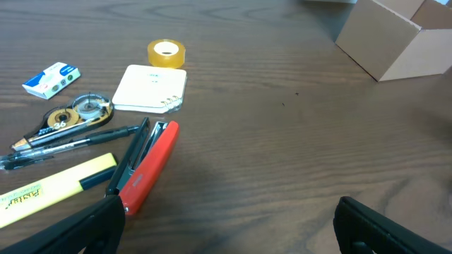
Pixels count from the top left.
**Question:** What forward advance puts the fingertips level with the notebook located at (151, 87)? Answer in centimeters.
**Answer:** 21.3 centimeters or so.

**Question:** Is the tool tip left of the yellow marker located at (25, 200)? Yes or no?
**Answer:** no

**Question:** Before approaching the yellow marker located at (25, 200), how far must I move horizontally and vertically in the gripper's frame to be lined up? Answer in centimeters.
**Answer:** Move 16.4 centimeters to the left and 6.3 centimeters down.

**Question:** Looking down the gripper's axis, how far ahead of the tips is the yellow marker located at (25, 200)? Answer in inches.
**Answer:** 2.7 inches along the approach axis.

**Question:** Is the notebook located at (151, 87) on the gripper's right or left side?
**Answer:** From what I can see, left.

